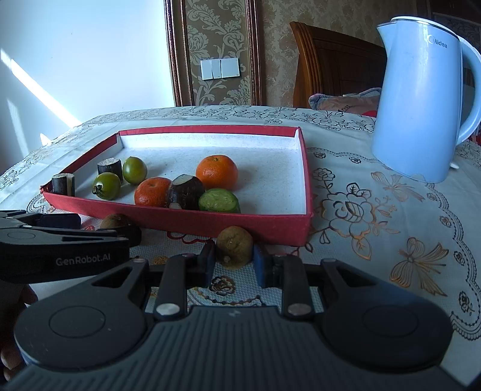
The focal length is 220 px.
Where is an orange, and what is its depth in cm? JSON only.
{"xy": [216, 171], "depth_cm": 21.6}
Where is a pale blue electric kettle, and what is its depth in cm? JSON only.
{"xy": [420, 129], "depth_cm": 21.3}
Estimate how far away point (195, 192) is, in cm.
18.5
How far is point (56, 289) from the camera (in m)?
0.134
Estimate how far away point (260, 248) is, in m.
0.119
